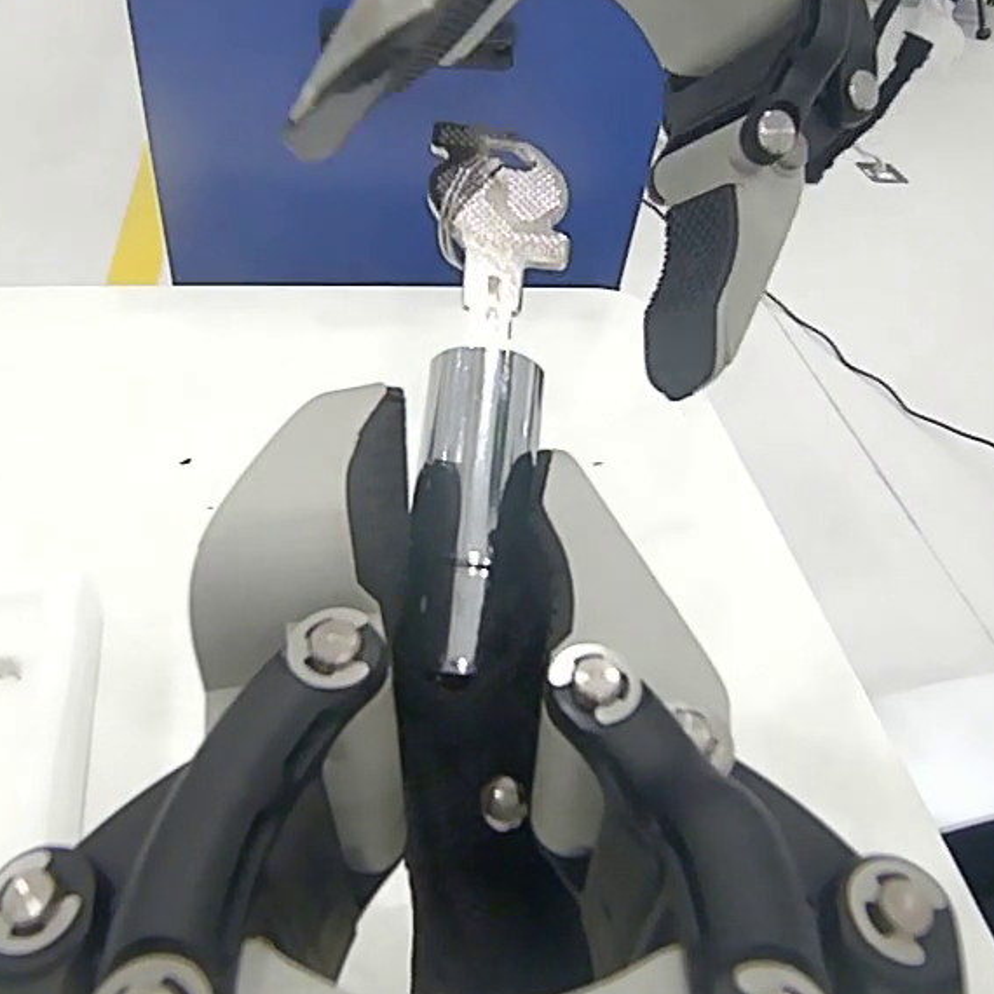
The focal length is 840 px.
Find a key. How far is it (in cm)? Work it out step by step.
Position in the image: (497, 196)
Edge pixels: (439, 230), (556, 226)
Span in pixels = sqrt((556 - 439)^2 + (230 - 226)^2) = 117 px
Actual span: about 2.1 cm
Distance = focal length * actual span / span in pixels = 840 * 2.1 / 117 = 15.1 cm
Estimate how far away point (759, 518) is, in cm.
51.9
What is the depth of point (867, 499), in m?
1.451
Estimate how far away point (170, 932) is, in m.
0.063
